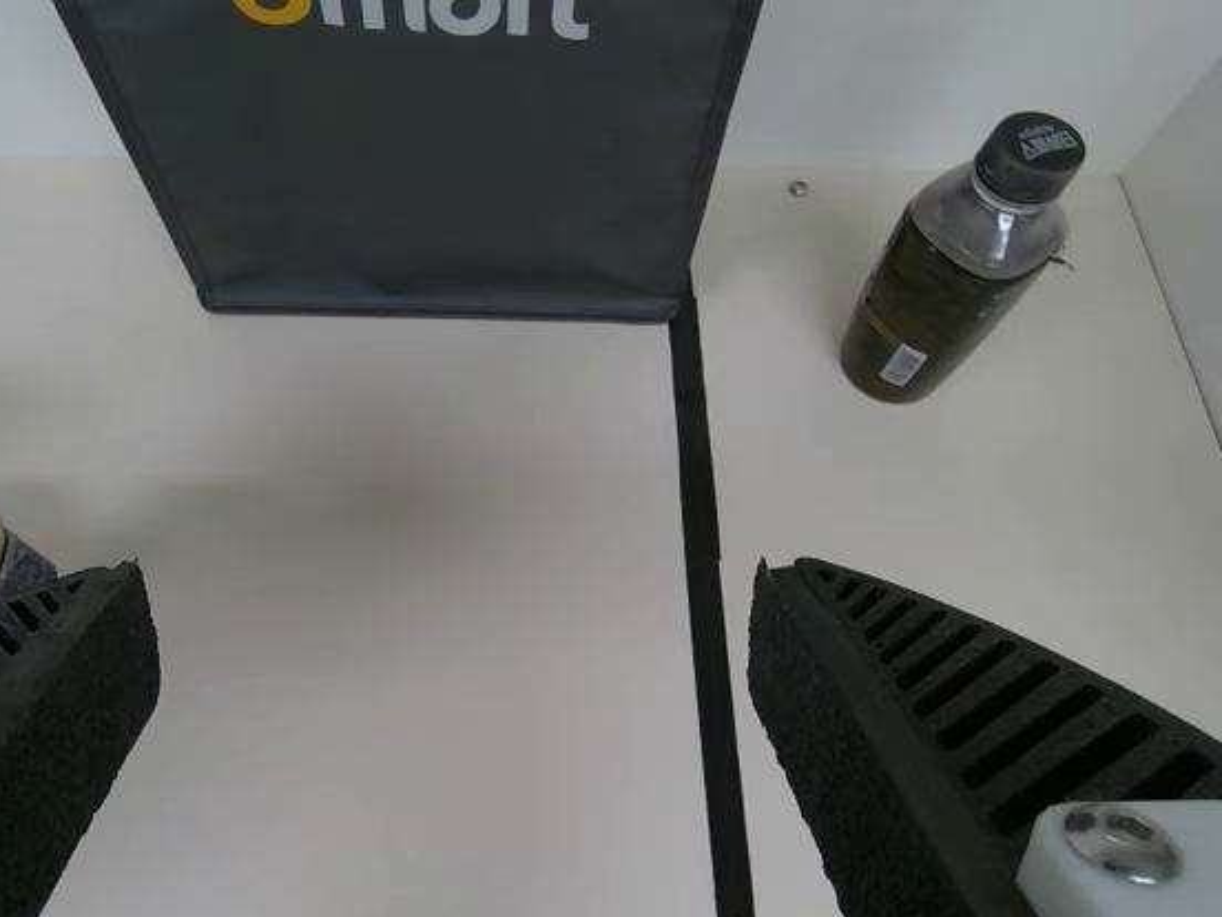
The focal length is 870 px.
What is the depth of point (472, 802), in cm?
41.5
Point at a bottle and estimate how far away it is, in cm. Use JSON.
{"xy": [984, 231], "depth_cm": 40.0}
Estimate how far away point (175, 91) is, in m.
0.402
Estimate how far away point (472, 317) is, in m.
0.537
